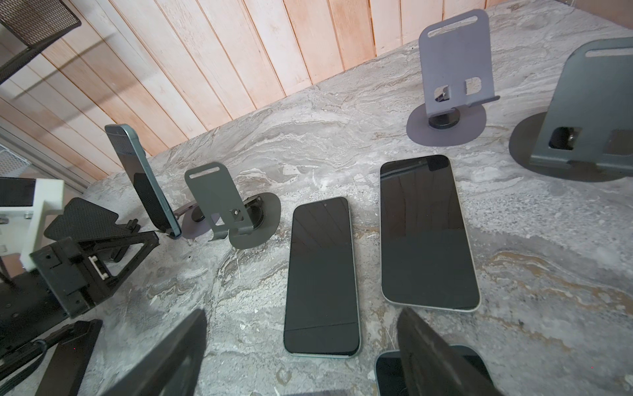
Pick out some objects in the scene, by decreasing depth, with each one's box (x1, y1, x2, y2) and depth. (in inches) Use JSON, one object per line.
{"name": "gray metal phone stand", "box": [185, 162, 281, 249], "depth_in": 10.1}
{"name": "gray metal phone stand", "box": [407, 10, 499, 147], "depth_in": 8.5}

